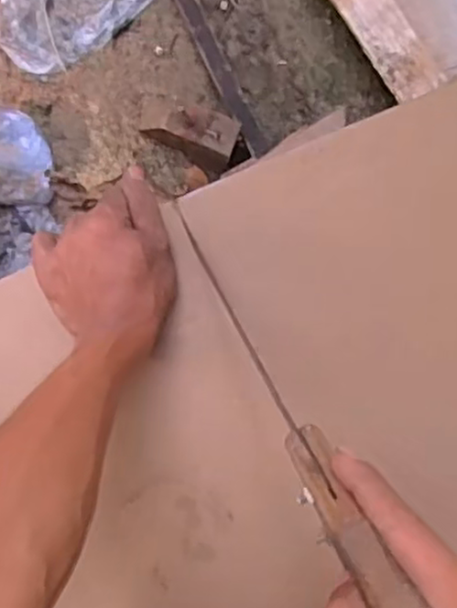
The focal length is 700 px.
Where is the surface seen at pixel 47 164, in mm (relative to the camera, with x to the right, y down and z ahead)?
(-208, -160, 805)

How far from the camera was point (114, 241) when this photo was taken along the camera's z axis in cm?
46.4

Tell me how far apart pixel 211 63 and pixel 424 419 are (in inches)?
17.74

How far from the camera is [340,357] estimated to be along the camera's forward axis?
0.60 metres

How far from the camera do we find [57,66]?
0.82 metres

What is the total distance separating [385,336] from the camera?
2.035 feet

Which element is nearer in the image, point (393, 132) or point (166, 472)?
point (166, 472)

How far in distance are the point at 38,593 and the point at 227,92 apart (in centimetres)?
62.6

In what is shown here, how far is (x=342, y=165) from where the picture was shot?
0.57 m

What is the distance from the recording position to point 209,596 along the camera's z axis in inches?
20.56

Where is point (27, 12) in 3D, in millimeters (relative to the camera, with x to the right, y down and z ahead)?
(-230, -332, 810)

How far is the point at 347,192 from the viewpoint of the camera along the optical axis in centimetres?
58.1

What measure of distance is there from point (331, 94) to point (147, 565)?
57.2 centimetres

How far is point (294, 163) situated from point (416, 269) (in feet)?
0.56

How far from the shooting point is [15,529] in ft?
0.98

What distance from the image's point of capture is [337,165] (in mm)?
567

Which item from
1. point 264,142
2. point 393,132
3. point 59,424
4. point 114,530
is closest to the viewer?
point 59,424

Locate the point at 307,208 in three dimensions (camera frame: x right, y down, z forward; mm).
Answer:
(62, -75, 558)

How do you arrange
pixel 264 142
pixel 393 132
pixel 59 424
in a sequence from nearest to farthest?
pixel 59 424 → pixel 393 132 → pixel 264 142

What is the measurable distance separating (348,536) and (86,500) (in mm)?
135

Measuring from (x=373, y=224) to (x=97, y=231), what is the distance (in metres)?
0.26

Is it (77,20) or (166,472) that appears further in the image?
(77,20)

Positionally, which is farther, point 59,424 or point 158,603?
point 158,603
